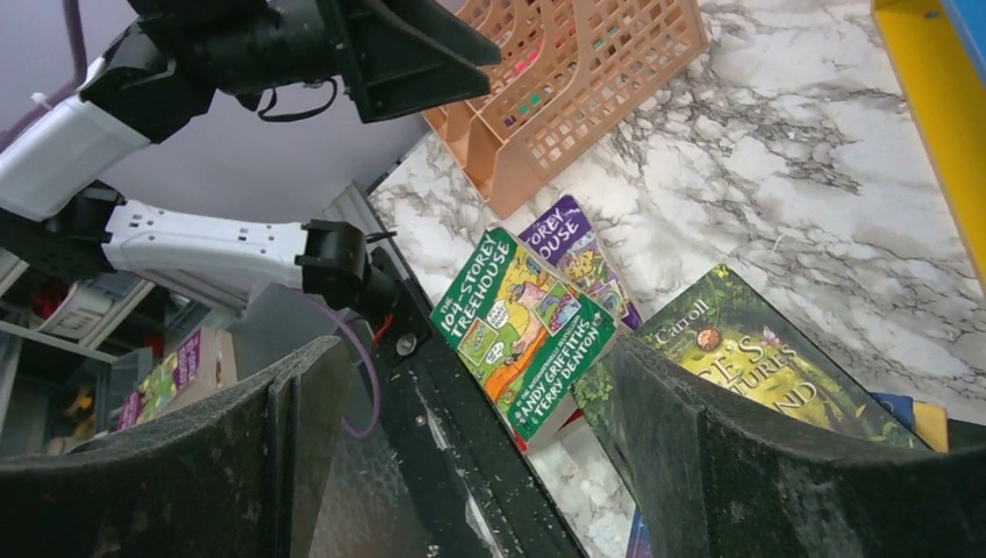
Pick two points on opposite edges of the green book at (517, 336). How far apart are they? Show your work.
Real span ≈ 12.6 cm
Endpoints: (479, 383), (564, 279)
Span in pixels = √((564 - 479)² + (383 - 279)²) = 134 px
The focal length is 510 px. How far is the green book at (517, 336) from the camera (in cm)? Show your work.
Depth = focal length × real span / span in pixels = 510 × 12.6 / 134 = 48.0 cm
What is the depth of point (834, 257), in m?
0.417
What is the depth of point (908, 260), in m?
0.387
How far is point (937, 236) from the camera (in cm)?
38.4
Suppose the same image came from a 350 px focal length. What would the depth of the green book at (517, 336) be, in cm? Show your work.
Depth = focal length × real span / span in pixels = 350 × 12.6 / 134 = 32.9 cm
